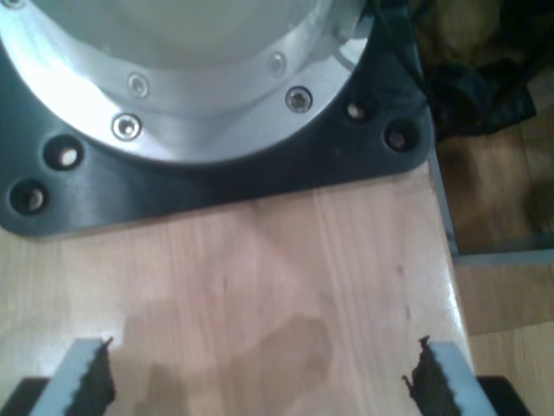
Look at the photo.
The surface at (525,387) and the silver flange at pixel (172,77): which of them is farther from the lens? surface at (525,387)
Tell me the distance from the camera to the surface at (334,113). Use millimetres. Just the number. 189
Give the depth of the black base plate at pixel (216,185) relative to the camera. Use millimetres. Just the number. 183
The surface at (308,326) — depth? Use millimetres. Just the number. 184
